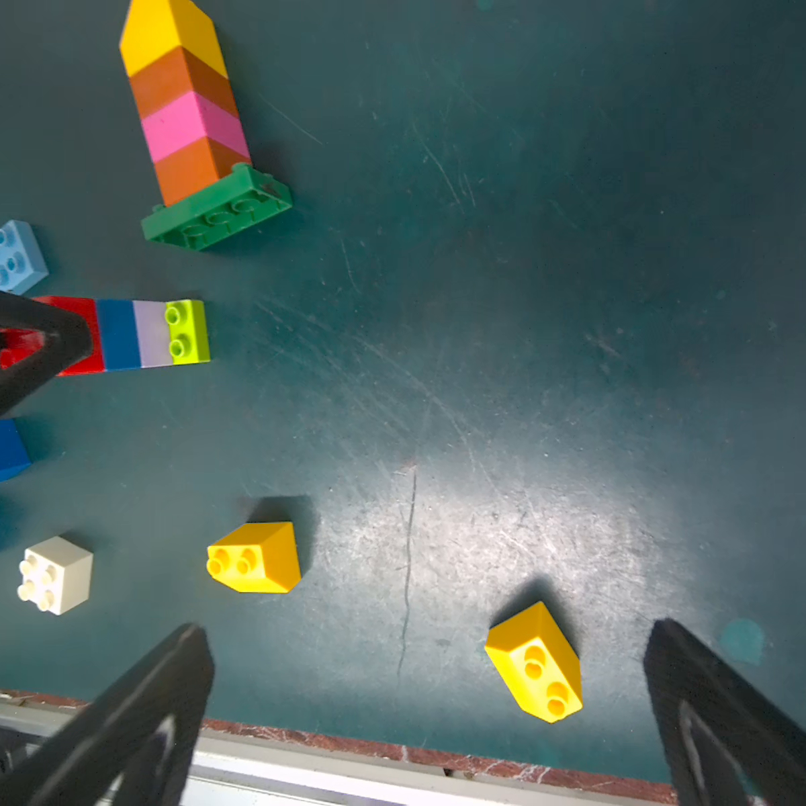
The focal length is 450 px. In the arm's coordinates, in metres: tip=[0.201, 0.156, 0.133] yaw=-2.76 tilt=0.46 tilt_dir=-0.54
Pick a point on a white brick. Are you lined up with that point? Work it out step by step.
White brick: at (53, 575)
Where the gripper would land: (496, 484)
Error right in the image ≈ -0.266 m
Error up in the image ≈ -0.070 m
Image right, in the arm's axes = (cos(yaw), sin(yaw)) = (cos(-2.76), sin(-2.76)) = (-0.928, -0.372)
Image up, in the arm's axes = (-sin(yaw), cos(yaw)) = (0.372, -0.928)
Move = error right × image right + error up × image up = -0.266 × (-0.928, -0.372) + (-0.070) × (0.372, -0.928) = (0.221, 0.164) m
New position = tip + move = (0.201, 0.156) + (0.221, 0.164) = (0.422, 0.320) m
Length of the move = √(0.221² + 0.164²) = 0.275 m
Lined up (within 0.02 m)? 0.275 ≥ 0.02, so no
